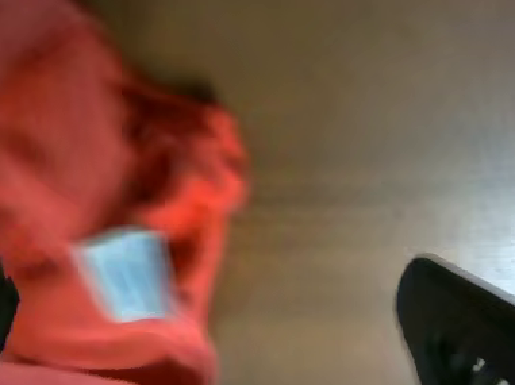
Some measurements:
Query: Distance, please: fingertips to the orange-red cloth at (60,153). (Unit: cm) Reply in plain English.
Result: About 15.9 cm straight-line.
